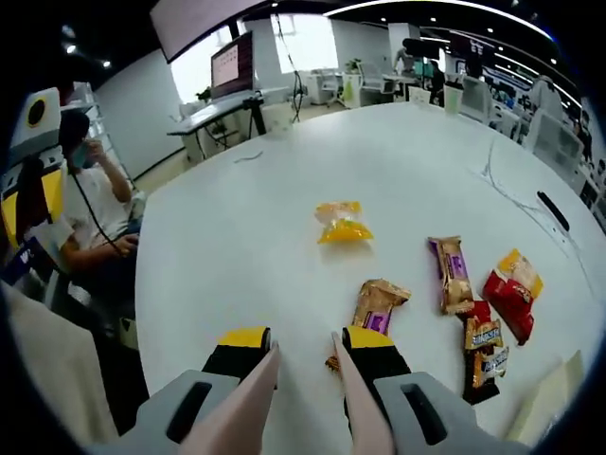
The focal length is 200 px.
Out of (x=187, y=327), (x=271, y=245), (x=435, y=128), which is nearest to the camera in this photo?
(x=187, y=327)

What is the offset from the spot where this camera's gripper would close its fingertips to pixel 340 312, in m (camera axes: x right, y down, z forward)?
(0.017, 0.009, 0.028)

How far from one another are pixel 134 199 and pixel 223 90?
61.9 cm

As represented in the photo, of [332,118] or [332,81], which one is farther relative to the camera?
[332,81]

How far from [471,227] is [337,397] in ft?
0.767

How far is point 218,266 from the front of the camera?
20.7 cm

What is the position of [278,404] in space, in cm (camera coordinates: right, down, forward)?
(-2.0, 12.7, 10.9)

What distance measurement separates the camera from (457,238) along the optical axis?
16.7 cm

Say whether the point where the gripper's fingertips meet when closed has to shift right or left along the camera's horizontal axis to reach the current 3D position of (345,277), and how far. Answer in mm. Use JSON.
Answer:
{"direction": "right", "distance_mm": 24}

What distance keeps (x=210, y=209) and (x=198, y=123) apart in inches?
12.71

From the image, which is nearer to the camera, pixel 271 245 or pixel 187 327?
pixel 187 327

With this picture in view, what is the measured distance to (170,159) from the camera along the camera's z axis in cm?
309.0

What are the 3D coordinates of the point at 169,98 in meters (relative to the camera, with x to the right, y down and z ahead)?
(-2.580, -2.571, 2.446)

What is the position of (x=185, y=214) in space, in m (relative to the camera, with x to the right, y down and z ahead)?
(-0.202, -0.033, 0.291)

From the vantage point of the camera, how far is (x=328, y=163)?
0.322 m

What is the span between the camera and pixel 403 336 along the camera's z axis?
0.130m

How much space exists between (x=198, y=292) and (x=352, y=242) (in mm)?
173

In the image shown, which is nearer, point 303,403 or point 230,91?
point 303,403

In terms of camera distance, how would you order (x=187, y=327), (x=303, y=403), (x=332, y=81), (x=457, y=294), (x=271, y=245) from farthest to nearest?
(x=332, y=81) > (x=271, y=245) > (x=187, y=327) > (x=457, y=294) > (x=303, y=403)

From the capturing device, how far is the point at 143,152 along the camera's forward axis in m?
2.748

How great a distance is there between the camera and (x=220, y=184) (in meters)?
0.336

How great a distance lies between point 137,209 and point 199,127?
0.564 metres

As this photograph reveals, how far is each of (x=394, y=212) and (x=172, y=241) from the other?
30.7cm

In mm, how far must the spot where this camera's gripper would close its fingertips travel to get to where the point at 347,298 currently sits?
43

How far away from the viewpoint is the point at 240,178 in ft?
1.095

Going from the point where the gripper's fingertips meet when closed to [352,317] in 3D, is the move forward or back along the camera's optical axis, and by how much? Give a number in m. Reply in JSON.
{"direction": "forward", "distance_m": 0.024}

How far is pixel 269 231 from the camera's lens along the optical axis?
23.2cm
